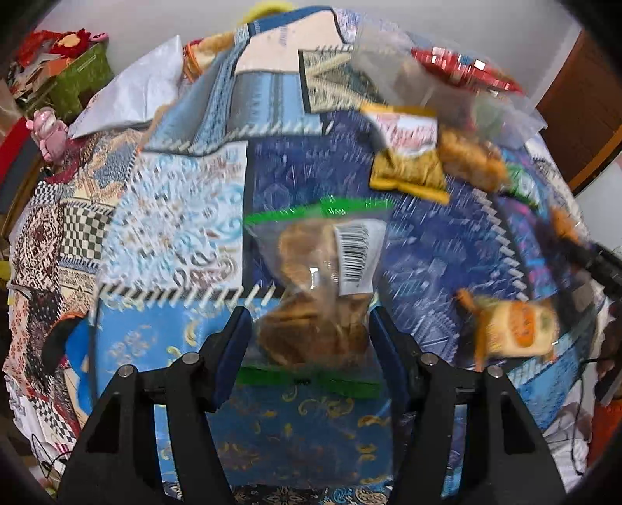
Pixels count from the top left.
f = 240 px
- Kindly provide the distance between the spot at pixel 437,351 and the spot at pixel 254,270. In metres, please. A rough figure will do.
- Approx. 0.12 metres
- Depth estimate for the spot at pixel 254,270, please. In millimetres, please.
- Approx. 147 millimetres
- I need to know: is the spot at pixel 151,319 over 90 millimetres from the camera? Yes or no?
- Yes
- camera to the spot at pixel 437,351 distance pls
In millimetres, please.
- Approx. 113 millimetres
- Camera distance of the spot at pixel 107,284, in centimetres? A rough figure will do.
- Approx. 12 centimetres
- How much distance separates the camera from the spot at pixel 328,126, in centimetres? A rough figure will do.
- Approx. 20 centimetres
